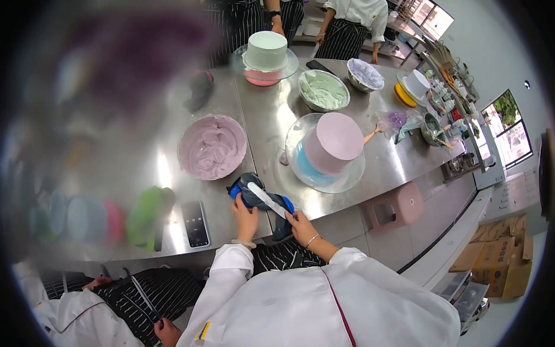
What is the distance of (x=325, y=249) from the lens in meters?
0.477

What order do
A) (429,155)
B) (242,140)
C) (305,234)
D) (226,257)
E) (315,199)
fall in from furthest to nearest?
(429,155)
(315,199)
(242,140)
(305,234)
(226,257)

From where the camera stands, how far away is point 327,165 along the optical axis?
23.05 inches

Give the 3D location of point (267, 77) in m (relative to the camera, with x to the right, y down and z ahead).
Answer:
(-0.042, -0.392, 0.669)

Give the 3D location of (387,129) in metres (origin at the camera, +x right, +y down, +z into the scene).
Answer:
(0.569, -0.229, 0.797)

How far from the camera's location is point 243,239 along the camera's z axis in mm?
465

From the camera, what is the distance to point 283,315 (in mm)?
181

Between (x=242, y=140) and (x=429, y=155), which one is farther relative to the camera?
(x=429, y=155)

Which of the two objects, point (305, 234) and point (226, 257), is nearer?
point (226, 257)

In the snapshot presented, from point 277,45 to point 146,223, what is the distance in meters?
0.827

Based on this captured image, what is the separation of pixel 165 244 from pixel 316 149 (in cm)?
60.6

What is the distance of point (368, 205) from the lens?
4.477 feet

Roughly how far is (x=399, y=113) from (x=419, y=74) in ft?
1.133

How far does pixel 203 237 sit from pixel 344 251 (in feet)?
1.409

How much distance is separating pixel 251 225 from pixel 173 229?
10.88 inches

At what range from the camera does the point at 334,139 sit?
49.6cm

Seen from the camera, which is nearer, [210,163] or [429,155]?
[210,163]

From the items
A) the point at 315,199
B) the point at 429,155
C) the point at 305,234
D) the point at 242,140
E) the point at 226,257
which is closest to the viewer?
the point at 226,257

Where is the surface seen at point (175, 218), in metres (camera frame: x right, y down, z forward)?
(-0.345, 0.152, 0.533)

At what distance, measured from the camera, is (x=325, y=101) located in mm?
770

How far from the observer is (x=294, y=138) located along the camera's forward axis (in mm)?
596

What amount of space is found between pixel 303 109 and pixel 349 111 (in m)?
0.235

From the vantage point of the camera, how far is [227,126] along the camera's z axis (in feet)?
1.996
